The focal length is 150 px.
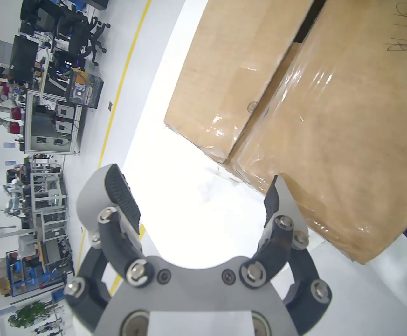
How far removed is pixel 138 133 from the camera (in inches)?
21.77

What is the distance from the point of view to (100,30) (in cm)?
225.1

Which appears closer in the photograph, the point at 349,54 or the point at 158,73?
the point at 349,54

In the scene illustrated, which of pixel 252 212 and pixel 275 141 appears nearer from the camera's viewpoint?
pixel 275 141

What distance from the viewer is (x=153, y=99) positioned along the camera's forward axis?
0.493 metres

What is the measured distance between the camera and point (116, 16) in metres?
2.071

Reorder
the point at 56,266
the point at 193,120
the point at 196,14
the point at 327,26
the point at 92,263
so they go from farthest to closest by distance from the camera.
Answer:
1. the point at 56,266
2. the point at 196,14
3. the point at 193,120
4. the point at 327,26
5. the point at 92,263

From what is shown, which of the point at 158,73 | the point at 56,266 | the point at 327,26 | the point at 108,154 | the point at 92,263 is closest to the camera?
the point at 92,263

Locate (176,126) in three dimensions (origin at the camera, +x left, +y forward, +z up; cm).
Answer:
(2.9, 19.8, 5.7)

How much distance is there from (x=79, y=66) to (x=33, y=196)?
10.961 ft

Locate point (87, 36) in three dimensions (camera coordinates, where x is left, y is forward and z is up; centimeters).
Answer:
(177.6, 221.9, 212.1)

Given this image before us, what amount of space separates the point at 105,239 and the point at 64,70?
4.381m

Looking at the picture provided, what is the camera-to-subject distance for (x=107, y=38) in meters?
2.241

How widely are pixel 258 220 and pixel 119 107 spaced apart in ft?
7.307

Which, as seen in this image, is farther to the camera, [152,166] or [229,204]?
[152,166]

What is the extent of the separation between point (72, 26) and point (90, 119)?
4.703 ft

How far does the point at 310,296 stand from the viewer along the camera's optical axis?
6.2 cm

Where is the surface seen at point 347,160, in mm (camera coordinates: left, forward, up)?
(-98, 94, 6)

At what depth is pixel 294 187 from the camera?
4.28 inches

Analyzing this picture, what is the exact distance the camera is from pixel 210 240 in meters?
0.367

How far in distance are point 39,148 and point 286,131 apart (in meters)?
3.996

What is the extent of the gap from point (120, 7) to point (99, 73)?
1006 mm

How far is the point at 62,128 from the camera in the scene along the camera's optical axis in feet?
8.853
